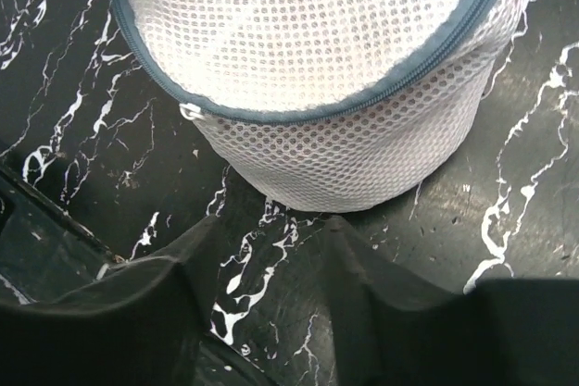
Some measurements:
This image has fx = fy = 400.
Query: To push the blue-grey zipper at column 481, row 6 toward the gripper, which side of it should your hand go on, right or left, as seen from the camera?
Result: right
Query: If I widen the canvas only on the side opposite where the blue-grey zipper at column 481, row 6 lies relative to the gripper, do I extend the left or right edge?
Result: left
